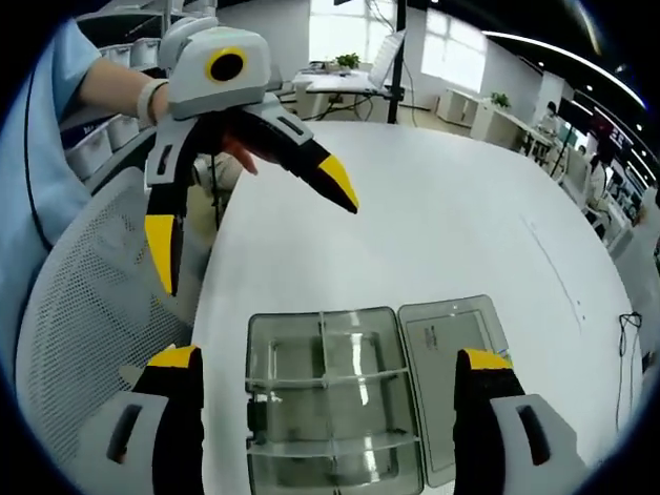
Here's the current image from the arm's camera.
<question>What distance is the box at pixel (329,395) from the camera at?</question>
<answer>158 millimetres.</answer>
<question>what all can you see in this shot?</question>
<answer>An open clear compartment box on a white table, a second gripper worn on a person's hand, a grey mesh surface, shelving bins, and an office with plants and people behind.</answer>
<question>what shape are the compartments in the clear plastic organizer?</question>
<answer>roughly rectangular</answer>
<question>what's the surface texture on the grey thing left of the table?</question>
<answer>It's a mesh covered in lots of small holes.</answer>
